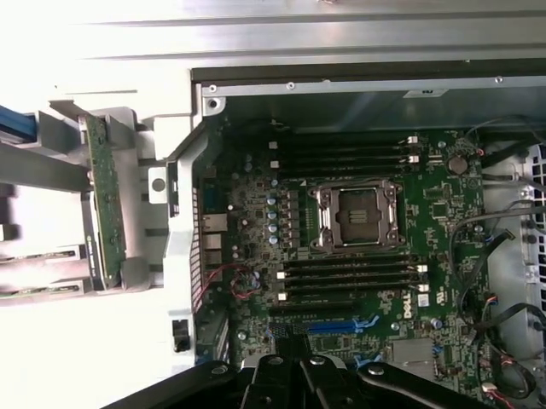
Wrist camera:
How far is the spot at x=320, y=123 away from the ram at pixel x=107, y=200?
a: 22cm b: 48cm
a
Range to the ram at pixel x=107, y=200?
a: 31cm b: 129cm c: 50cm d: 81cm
a
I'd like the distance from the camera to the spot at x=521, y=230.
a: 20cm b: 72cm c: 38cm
c
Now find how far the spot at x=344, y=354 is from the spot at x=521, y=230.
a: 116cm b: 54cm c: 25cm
c
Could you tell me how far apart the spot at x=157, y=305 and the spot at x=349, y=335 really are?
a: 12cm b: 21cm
b
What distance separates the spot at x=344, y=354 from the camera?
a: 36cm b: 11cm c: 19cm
a
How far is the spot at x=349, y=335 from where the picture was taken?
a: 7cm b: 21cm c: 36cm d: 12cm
c
